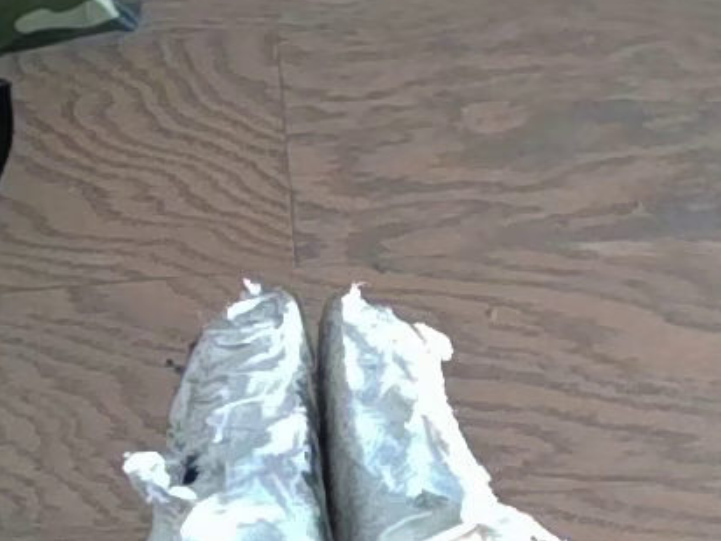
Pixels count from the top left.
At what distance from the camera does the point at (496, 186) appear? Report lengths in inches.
24.7 in.
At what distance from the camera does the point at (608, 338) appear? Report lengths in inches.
24.4 in.
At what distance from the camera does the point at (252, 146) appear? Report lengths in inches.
24.5 in.
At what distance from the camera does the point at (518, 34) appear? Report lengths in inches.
25.1 in.
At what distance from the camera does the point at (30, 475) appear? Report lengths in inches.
23.2 in.
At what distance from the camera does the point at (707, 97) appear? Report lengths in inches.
25.2 in.
